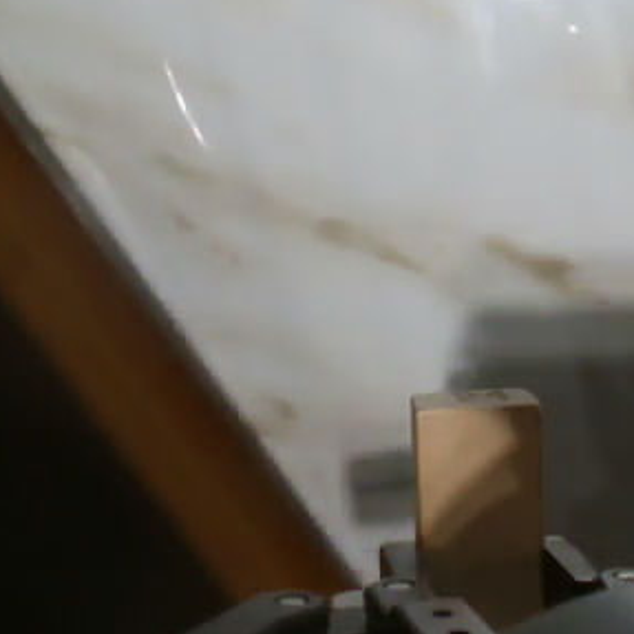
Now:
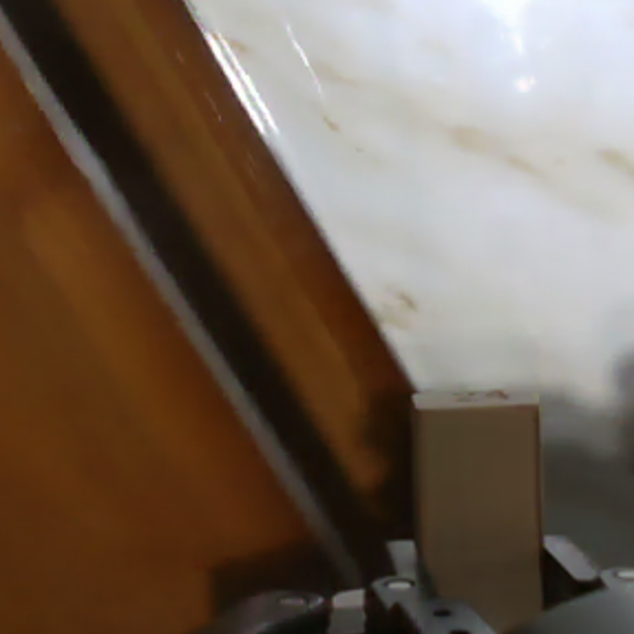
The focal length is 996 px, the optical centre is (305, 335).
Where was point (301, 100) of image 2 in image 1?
[147, 197]
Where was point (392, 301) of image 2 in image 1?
[268, 412]
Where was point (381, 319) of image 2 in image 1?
[258, 431]
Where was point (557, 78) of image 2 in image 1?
[428, 160]
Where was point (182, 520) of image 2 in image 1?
out of view
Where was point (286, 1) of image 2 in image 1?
[118, 88]
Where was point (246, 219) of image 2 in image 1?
[93, 335]
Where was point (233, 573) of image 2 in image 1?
out of view
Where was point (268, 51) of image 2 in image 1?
[105, 145]
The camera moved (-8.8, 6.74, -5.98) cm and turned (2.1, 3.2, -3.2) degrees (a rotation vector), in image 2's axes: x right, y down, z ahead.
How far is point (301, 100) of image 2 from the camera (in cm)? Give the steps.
Same point in image 1: (147, 197)
Lens distortion: small
Without the rotation = (147, 197) rotated by (-2.1, -3.2, 3.2) degrees = (97, 223)
Shift in x = 97 - 301 = -204 px
Pixels from centre = 97 - 305 = -208 px
Depth = (focal length * move right - pixels from centre * move ahead) / shift = (996 * (-8.8) - (-208) * (-5.98)) / (-204) = (-8764.8 - 1243.84) / (-204) = -10008.64 / (-204) = 49.1 cm
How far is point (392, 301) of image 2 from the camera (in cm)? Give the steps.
Same point in image 1: (268, 412)
Lens distortion: small
Without the rotation = (268, 412) rotated by (-2.1, -3.2, 3.2) degrees = (207, 445)
Shift in x = 207 - 392 = -185 px
Pixels from centre = 207 - 305 = -98 px
Depth = (focal length * move right - pixels from centre * move ahead) / shift = (996 * (-8.8) - (-98) * (-5.98)) / (-185) = (-8764.8 - 586.04) / (-185) = -9350.84 / (-185) = 50.5 cm
